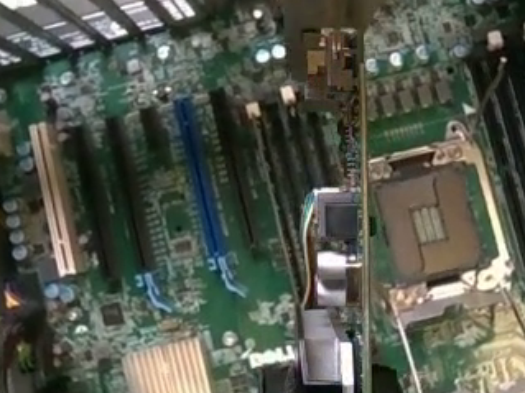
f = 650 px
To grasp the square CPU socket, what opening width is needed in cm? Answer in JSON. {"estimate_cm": 5}
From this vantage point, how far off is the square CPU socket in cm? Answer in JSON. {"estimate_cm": 35}
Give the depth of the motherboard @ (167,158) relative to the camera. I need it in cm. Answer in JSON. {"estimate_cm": 37}
